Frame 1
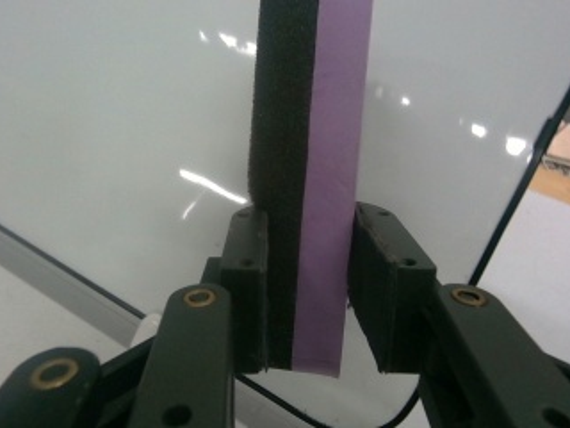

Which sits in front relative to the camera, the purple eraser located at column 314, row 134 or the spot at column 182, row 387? spot at column 182, row 387
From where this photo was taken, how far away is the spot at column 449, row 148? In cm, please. 15.2
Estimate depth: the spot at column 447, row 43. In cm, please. 15.2
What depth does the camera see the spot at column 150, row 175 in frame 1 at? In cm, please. 18.1
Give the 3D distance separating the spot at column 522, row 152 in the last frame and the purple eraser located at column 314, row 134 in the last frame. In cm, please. 10.3
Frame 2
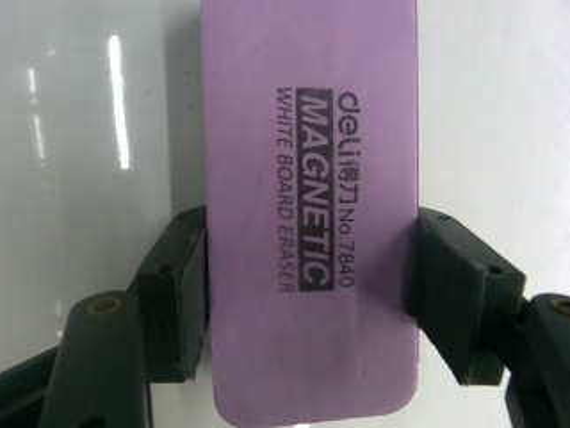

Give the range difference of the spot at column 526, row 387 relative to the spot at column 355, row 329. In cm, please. -2.6
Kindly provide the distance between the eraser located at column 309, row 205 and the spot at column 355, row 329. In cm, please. 3.2
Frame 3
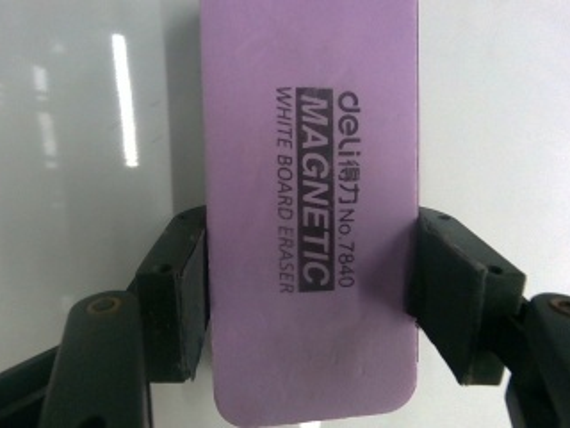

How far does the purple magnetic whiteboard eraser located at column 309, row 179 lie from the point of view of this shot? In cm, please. 9.0
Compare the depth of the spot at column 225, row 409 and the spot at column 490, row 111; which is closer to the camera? spot at column 225, row 409
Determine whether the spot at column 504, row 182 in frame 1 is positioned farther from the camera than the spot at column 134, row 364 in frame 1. yes
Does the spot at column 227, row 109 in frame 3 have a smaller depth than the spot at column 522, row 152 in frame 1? yes
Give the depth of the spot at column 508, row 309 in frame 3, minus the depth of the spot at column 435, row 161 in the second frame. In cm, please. -8.7
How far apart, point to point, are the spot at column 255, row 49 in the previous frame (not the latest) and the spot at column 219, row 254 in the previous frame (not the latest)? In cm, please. 4.7
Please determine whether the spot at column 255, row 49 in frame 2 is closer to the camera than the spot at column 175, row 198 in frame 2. yes
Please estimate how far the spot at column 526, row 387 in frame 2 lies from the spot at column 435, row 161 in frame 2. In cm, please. 10.8
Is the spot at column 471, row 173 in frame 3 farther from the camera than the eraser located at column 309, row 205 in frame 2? yes
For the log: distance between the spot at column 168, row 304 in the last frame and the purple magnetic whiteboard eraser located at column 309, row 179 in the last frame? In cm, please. 4.2
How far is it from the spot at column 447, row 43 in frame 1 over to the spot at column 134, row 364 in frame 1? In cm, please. 15.5
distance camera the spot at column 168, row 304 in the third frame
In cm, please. 7.1
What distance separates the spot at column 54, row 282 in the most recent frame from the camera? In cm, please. 13.7
